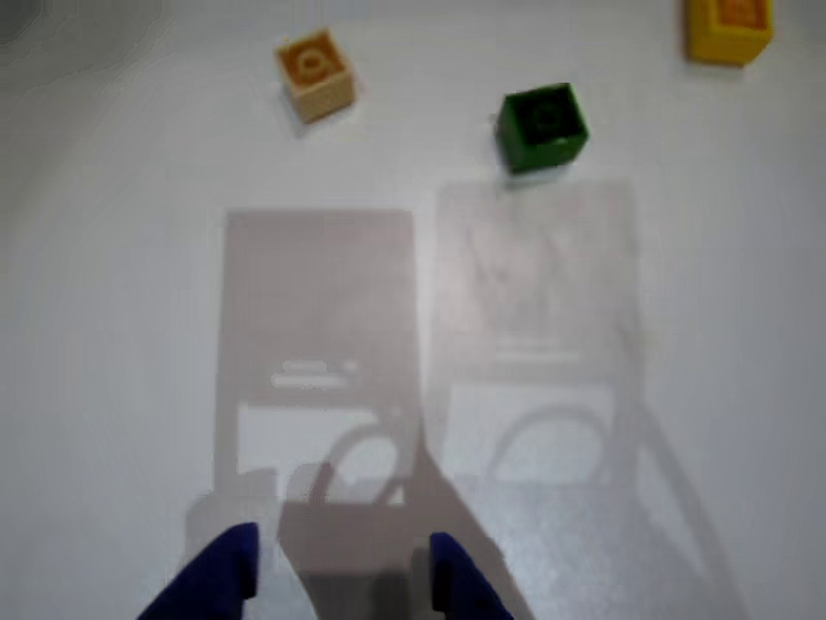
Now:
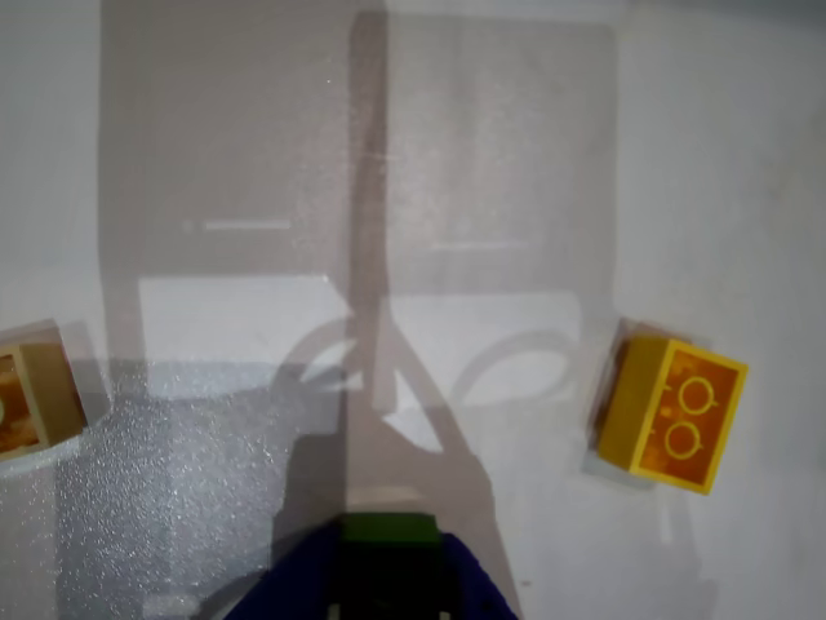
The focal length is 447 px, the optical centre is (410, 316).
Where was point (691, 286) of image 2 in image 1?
out of view
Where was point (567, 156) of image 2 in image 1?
out of view
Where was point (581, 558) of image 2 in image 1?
[708, 166]
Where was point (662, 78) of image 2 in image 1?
out of view
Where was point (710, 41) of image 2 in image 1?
out of view
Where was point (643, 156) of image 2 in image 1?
out of view
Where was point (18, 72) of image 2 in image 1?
out of view
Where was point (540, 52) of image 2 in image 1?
out of view
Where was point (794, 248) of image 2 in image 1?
out of view
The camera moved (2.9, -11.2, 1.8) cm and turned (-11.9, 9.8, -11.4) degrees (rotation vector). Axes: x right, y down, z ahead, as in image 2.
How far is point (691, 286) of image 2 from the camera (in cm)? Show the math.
Match in image 1: out of view, so can't triangulate
Depth by eye ~ 10.9 cm
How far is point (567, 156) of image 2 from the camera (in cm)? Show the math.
Match in image 1: out of view, so can't triangulate
Depth by eye ~ 10.4 cm
